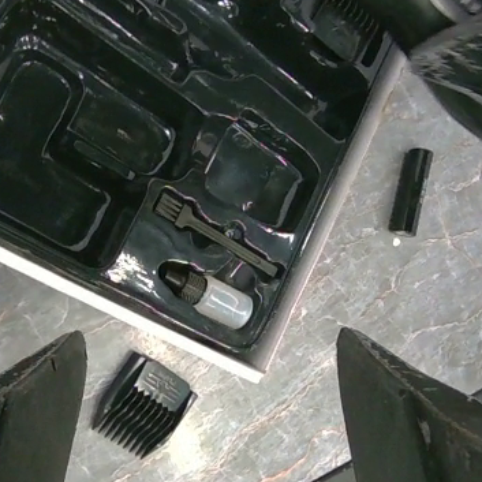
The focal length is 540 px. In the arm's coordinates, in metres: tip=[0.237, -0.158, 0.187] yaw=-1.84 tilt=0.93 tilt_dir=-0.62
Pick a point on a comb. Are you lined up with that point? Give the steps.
Comb: at (144, 403)
Where the gripper would land if lowered vertically: (109, 304)
Gap right in the picture ≈ 0.032 m
Gap up in the picture ≈ -0.064 m
Picture right, in the arm's axes = (cos(yaw), sin(yaw)) = (cos(-1.84), sin(-1.84)) = (-0.266, -0.964)
Picture up, in the arm's axes = (-sin(yaw), cos(yaw)) = (0.964, -0.266)
Move = gap right × picture right + gap up × picture up = 0.032 × (-0.266, -0.964) + (-0.064) × (0.964, -0.266) = (-0.070, -0.014) m
Goal = tip + move = (0.237, -0.158) + (-0.070, -0.014) = (0.167, -0.172) m
Distance to move = √((-0.070)² + (-0.014)²) = 0.071 m
Lined up (within 0.02 m)? 0.071 ≥ 0.02, so no
